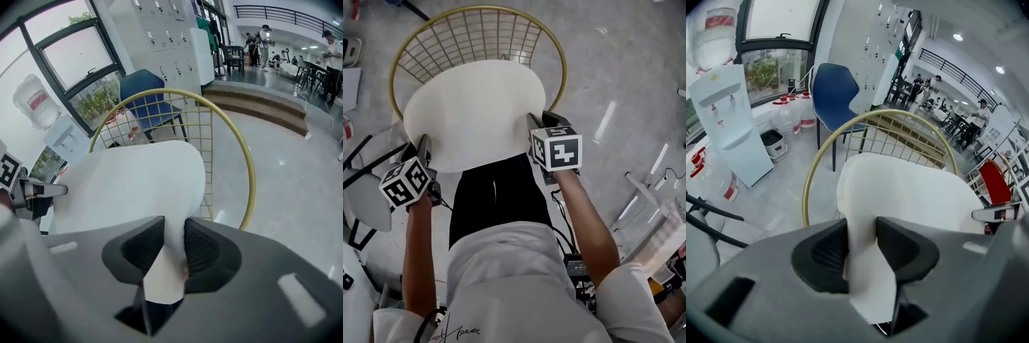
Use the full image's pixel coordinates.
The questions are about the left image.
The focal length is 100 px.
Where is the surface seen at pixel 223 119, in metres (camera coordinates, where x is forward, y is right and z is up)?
(0.179, 0.108, 0.108)

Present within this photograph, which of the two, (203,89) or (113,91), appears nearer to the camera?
(113,91)

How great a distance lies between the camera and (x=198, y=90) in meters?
1.403

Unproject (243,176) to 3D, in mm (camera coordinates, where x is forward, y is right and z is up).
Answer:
(722, 581, -38)

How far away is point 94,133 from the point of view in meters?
1.198

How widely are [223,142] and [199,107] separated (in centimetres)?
91.9

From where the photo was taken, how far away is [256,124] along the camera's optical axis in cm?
95.5

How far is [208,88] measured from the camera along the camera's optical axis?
1453 mm

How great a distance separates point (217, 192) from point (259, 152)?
598mm

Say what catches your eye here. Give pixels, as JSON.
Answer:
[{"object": "cushion", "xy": [127, 187]}]

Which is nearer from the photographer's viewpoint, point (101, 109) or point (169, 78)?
point (169, 78)

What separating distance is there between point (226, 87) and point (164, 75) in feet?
3.921

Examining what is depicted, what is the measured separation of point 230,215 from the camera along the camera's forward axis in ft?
2.010

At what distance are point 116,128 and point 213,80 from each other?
198.1 cm

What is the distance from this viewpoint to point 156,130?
140.2 centimetres

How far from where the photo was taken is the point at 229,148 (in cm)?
89.6

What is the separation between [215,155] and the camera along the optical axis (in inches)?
35.76

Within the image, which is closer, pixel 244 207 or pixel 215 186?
pixel 244 207
